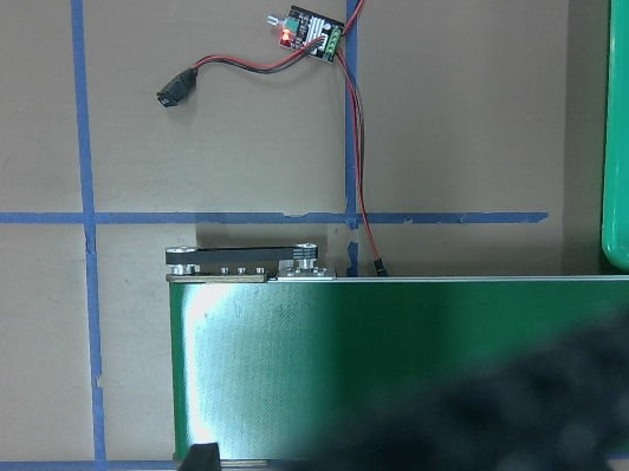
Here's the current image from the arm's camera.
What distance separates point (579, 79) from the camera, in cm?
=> 49.9 centimetres or so.
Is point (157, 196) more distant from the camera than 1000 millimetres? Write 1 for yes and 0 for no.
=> 0
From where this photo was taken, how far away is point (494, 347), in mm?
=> It's 441 millimetres away.
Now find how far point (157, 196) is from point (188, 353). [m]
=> Straight line: 0.152 metres.
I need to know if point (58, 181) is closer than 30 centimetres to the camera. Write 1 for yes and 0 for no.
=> 0
